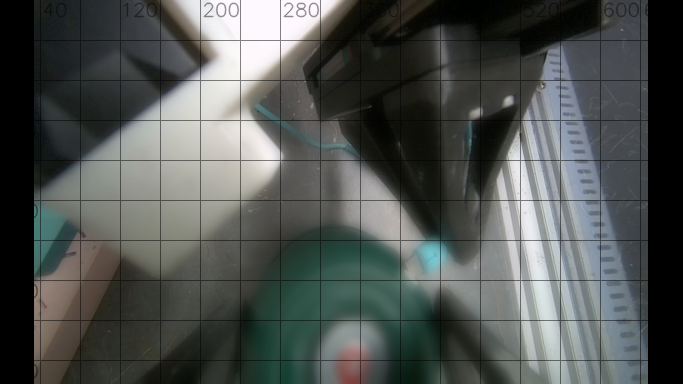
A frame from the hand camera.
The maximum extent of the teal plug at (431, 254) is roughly 2 centimeters.
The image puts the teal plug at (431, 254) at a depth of 9 centimeters.
